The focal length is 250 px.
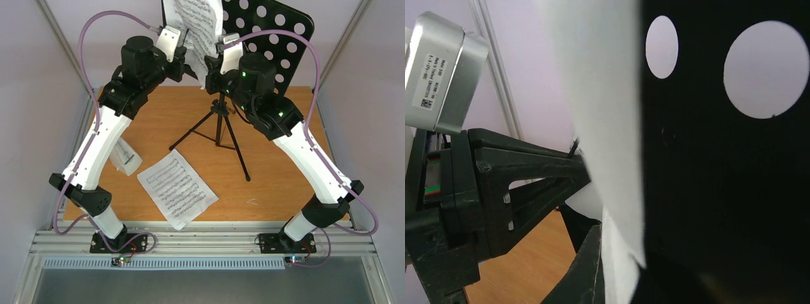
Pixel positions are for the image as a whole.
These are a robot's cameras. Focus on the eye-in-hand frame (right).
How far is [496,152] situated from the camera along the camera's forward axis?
0.468ft

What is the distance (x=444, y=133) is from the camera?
0.108m

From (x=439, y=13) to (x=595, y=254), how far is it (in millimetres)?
720

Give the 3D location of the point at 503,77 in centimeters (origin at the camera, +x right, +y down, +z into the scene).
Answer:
(-29.5, -20.9, 71.3)

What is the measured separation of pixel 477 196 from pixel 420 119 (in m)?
0.039

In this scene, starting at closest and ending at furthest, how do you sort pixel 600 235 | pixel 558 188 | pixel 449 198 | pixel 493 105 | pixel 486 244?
pixel 600 235 < pixel 449 198 < pixel 486 244 < pixel 558 188 < pixel 493 105

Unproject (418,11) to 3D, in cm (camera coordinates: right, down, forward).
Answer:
(-40.7, -30.2, 53.6)

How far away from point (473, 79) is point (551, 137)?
647 mm

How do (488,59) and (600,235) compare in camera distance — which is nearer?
(600,235)

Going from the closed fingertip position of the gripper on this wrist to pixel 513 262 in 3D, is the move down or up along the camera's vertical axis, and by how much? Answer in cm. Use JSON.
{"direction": "down", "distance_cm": 28.3}

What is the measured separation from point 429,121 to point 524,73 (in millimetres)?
618

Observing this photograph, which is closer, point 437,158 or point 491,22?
point 437,158

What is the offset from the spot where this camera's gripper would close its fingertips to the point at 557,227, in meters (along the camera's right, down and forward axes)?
(-0.156, 0.214, 0.701)

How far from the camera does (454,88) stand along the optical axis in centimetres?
9.9

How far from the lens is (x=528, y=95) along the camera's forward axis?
2.300ft

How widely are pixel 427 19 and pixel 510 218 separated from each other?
0.097 meters

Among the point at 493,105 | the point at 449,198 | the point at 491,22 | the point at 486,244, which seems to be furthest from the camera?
the point at 493,105

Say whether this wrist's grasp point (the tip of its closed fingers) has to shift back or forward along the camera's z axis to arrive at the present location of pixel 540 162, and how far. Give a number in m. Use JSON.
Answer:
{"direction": "forward", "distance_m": 0.057}

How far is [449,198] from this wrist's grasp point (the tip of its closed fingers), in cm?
7.0

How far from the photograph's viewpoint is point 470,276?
11.9 centimetres

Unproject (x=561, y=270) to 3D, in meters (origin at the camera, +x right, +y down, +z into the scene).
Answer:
(-0.118, 0.321, 0.663)

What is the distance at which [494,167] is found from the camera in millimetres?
126

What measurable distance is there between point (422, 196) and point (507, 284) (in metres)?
0.649

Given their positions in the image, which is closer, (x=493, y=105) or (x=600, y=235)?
(x=600, y=235)

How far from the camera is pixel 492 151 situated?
14.1 cm

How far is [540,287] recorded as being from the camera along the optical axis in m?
0.626

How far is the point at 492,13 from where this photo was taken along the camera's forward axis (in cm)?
62.9
